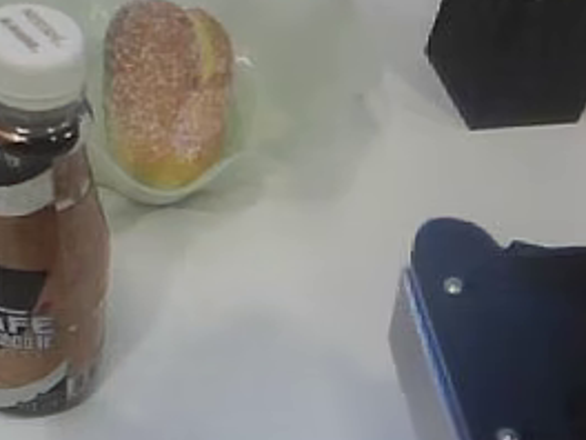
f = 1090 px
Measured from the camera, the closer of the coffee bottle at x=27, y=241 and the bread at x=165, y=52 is the coffee bottle.
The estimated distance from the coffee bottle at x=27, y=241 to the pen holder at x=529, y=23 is 31.1 centimeters.
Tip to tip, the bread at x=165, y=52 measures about 9.1 centimeters.
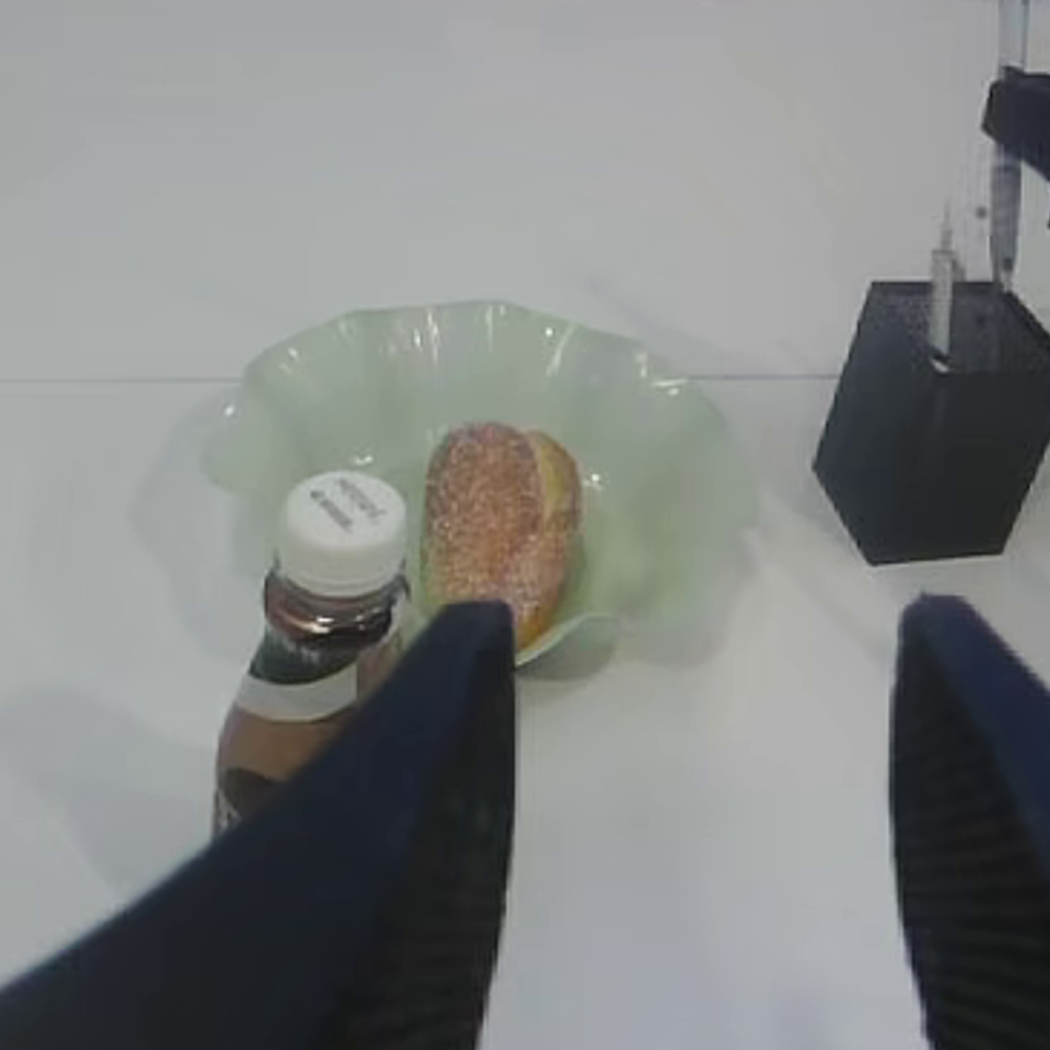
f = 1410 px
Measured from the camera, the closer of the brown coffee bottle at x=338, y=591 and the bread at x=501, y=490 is the brown coffee bottle.
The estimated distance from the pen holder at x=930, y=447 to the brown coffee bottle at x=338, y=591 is 31.5 centimeters.
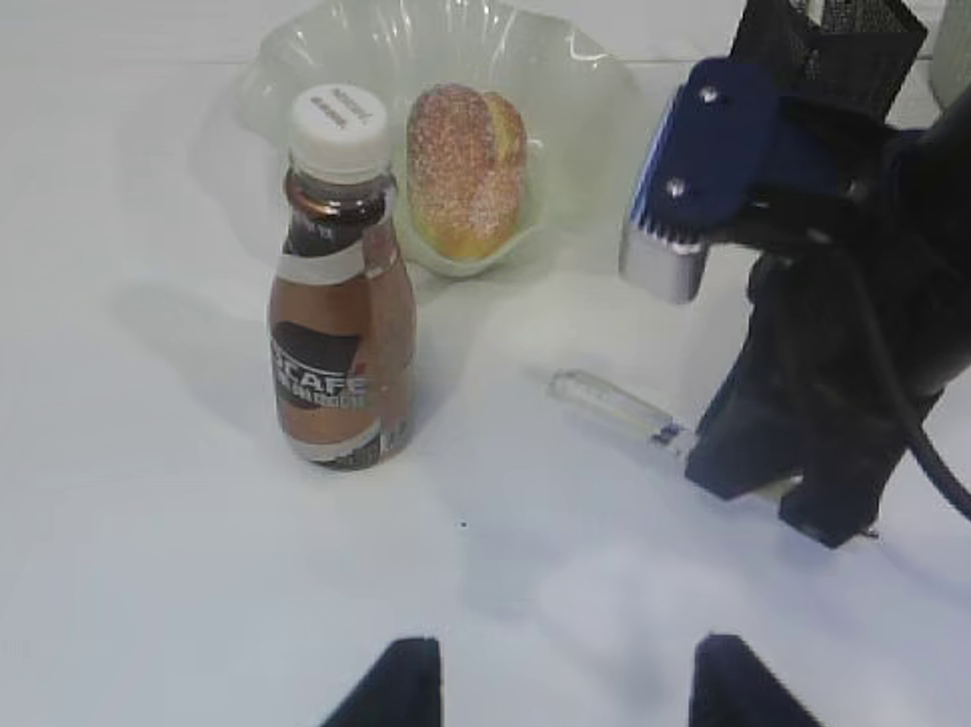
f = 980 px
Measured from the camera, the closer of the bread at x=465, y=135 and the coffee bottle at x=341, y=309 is the coffee bottle.
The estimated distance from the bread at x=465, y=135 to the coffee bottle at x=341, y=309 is 16.8 centimeters.
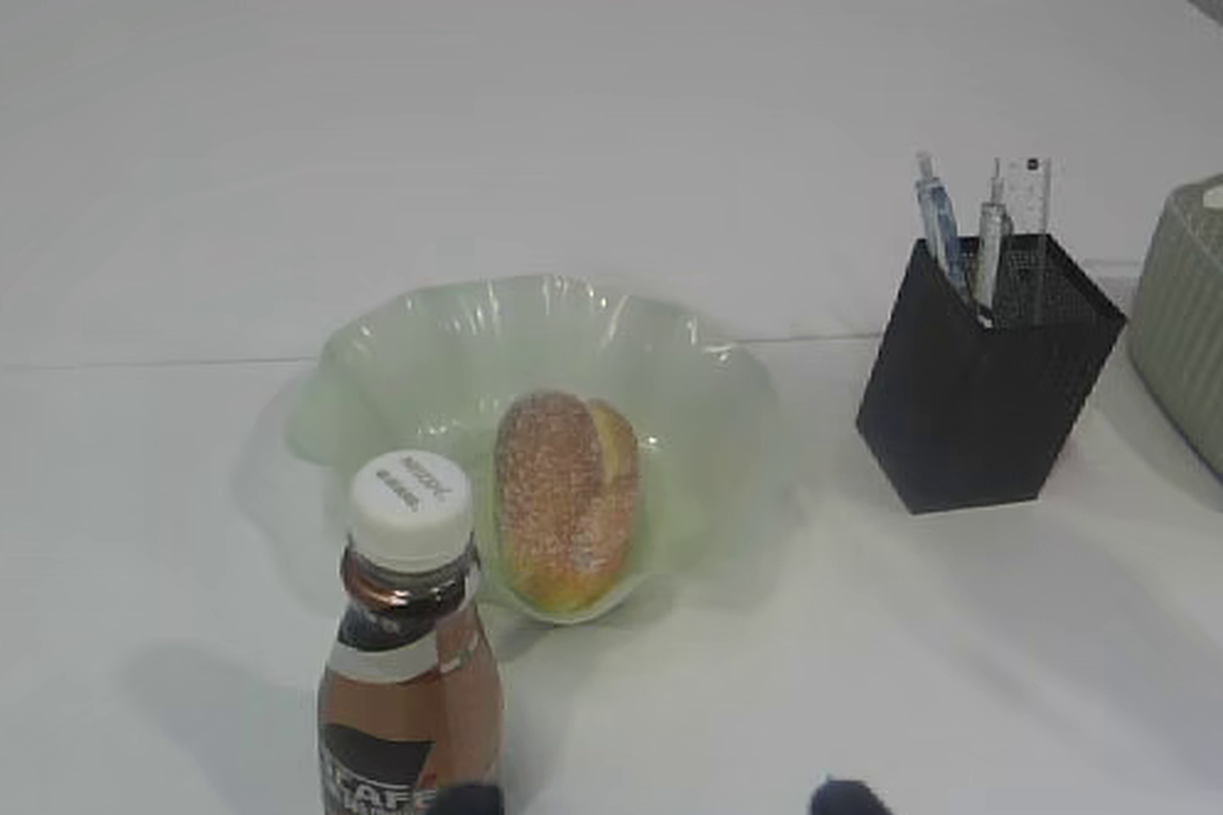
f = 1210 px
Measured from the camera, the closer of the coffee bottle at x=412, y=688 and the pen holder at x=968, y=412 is the coffee bottle.
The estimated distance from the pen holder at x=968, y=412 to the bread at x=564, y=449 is 18.8 centimeters.
